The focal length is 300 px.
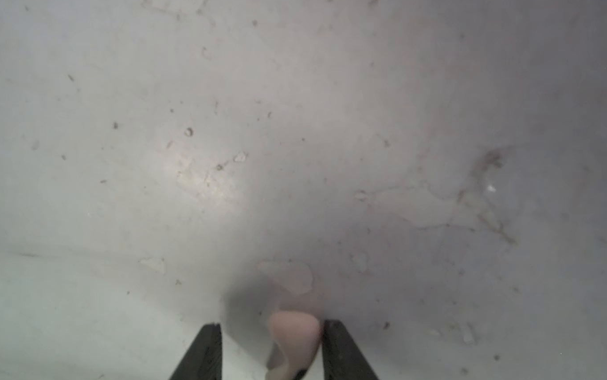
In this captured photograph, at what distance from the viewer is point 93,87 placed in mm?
81

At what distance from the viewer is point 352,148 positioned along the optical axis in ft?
0.28

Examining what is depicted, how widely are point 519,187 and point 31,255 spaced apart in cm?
15.9

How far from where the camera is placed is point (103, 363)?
11.3 centimetres

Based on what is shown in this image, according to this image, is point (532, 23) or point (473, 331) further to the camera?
point (473, 331)

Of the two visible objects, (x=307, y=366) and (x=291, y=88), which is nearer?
(x=291, y=88)

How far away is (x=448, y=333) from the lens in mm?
102

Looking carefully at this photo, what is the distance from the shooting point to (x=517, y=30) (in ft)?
0.25

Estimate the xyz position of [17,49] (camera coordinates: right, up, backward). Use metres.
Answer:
(-0.087, 0.040, -0.078)

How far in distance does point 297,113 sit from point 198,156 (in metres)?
0.03

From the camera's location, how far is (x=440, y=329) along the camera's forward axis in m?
0.10

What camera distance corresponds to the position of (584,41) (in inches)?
3.03

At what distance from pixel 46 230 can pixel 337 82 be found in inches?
4.27

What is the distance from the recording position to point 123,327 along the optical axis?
0.352ft

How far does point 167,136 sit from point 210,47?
0.03 meters

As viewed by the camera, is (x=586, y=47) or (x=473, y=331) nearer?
(x=586, y=47)

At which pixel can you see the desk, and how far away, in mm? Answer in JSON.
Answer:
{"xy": [170, 116], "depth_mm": 84}

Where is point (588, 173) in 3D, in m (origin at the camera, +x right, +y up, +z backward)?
(0.073, 0.004, -0.086)
